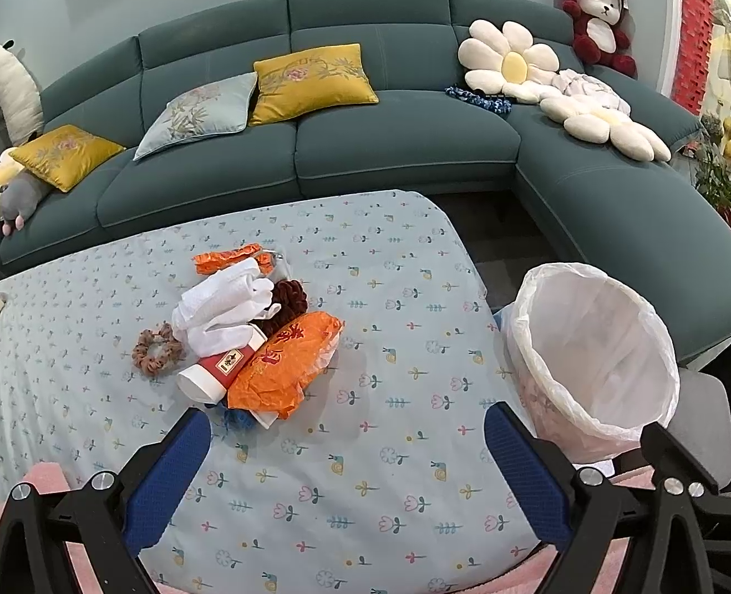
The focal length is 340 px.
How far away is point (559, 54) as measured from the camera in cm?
114.1

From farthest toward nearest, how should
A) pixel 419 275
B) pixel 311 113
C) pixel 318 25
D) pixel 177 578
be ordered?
pixel 318 25 → pixel 311 113 → pixel 419 275 → pixel 177 578

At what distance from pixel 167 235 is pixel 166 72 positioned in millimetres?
1141

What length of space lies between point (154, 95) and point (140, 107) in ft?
0.293

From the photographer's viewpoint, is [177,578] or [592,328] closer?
[177,578]

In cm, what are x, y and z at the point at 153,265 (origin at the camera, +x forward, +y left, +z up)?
(50.1, 35.9, 5.7)

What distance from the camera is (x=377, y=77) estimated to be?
116.8cm

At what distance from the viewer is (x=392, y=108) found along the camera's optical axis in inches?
37.84

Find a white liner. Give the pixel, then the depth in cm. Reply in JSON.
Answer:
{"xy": [599, 353], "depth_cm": 45.1}

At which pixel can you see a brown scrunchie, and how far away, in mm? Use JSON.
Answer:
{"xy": [156, 348], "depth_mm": 389}

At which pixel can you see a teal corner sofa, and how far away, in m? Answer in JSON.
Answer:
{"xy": [399, 142], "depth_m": 0.894}

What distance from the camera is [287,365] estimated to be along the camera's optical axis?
0.970 ft

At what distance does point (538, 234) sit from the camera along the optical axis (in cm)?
116.6

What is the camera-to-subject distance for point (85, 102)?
103.2cm

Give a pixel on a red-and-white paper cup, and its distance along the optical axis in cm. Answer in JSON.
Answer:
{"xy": [219, 366], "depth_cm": 30.0}

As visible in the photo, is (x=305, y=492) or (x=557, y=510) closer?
(x=557, y=510)

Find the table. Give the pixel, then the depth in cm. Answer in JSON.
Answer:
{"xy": [344, 491], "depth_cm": 27.5}

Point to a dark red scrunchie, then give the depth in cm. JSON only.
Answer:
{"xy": [288, 294], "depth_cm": 38.7}

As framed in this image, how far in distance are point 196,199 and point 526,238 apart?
3.694 feet

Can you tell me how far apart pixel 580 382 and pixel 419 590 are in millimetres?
430

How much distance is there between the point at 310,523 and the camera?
0.255m

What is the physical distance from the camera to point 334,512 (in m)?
0.262

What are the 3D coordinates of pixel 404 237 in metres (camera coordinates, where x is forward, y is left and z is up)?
(0.503, -0.059, 0.089)
